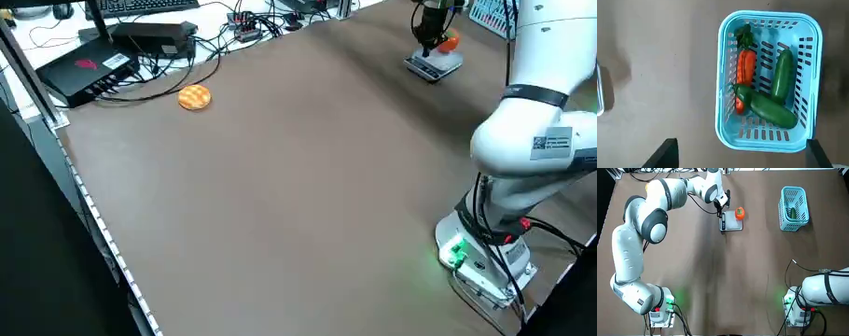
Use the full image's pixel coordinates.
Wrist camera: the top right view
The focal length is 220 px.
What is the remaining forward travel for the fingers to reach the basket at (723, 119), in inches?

11 inches

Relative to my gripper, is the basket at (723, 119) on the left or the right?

left

